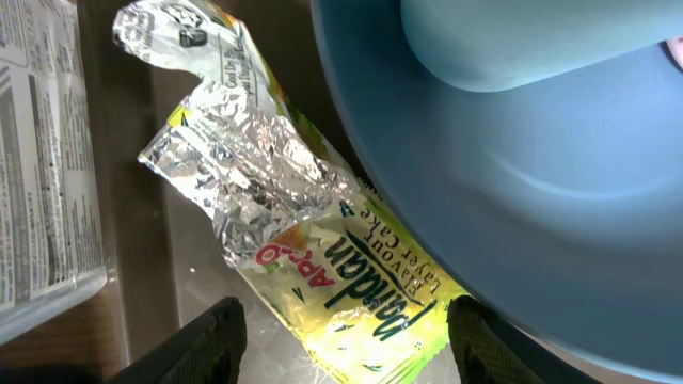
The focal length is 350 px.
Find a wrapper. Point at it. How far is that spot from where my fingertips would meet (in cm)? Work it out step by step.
Where the fingertips would meet: at (340, 315), depth ≈ 9.5 cm
Wrapper: at (321, 250), depth ≈ 11.6 cm
Forward = object depth − fingertip depth = 11.6 − 9.5 = 2.1 cm
Right of the fingertips ≈ -0.7 cm
Down from the fingertips ≈ -1.5 cm
Distance = √(forward² + right² + down²) = √(2.1² + (-0.7)² + (-1.5)²) = 2.7 cm
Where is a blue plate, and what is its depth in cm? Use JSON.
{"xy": [527, 174], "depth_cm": 12.4}
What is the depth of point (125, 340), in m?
0.130
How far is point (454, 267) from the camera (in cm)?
8.3
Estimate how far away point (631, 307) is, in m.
0.098
